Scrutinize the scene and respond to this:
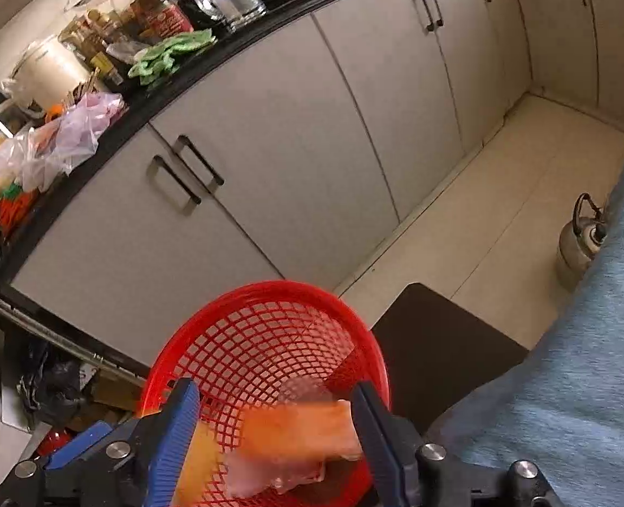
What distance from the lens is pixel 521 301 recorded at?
0.769 m

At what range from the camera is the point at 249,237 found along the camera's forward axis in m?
0.707

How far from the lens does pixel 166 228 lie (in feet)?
1.903

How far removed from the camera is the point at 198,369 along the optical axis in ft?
0.924

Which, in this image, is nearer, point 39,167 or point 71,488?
point 71,488

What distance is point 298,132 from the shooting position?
659 mm

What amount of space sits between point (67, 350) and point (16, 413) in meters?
0.302

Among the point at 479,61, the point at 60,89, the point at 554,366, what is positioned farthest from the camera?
the point at 479,61

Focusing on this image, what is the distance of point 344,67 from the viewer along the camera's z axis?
2.122ft

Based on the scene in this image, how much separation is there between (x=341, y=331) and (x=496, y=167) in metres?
1.130

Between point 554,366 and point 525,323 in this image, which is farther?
point 525,323

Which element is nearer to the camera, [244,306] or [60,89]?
[244,306]

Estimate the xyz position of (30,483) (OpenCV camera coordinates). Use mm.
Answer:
(-67, 54, 43)

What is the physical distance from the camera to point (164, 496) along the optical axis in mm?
63

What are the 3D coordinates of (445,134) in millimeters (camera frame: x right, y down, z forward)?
(431, -389, 960)

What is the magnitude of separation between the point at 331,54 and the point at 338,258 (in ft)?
1.742

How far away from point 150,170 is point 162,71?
208mm

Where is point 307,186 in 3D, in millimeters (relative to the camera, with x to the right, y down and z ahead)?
(-7, -151, 742)

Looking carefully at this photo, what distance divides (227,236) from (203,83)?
12.40 inches

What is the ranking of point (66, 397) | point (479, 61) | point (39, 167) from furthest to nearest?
1. point (479, 61)
2. point (66, 397)
3. point (39, 167)

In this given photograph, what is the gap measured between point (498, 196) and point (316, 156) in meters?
0.679

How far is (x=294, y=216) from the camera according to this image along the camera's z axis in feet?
2.482

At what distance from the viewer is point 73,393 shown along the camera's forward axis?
0.570 m
